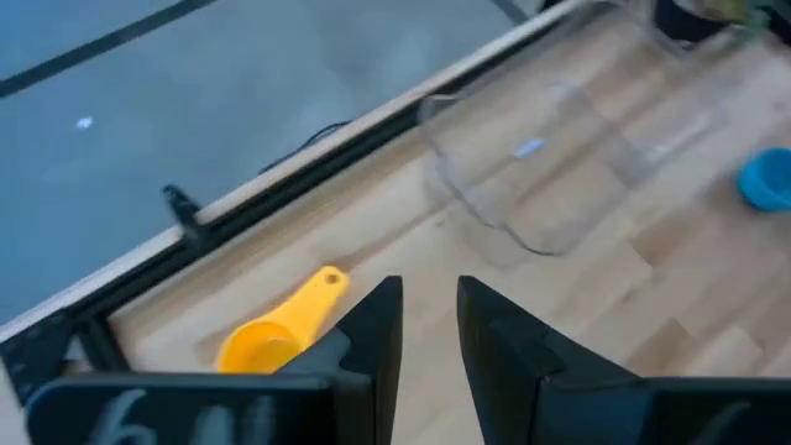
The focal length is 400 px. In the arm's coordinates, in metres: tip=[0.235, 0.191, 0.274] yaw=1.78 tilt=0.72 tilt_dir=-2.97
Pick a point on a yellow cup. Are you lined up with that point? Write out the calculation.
Yellow cup: at (277, 335)
Spot straight below the gripper: (399, 357)
Gap right in the image ≈ -0.107 m
Gap up in the image ≈ 0.016 m
Image right, in the arm's axes = (cos(yaw), sin(yaw)) = (cos(1.78), sin(1.78)) = (-0.208, 0.978)
Image up, in the arm's axes = (-sin(yaw), cos(yaw)) = (-0.978, -0.208)
Move = gap right * image right + gap up * image up = -0.107 * (-0.208, 0.978) + 0.016 * (-0.978, -0.208) = (0.007, -0.108) m
Goal = tip + move = (0.235, 0.191) + (0.007, -0.108) = (0.242, 0.083) m
Distance to move = sqrt(0.007^2 + (-0.108)^2) = 0.108 m
Lined up (within 0.02 m)? 0.108 >= 0.02, so no
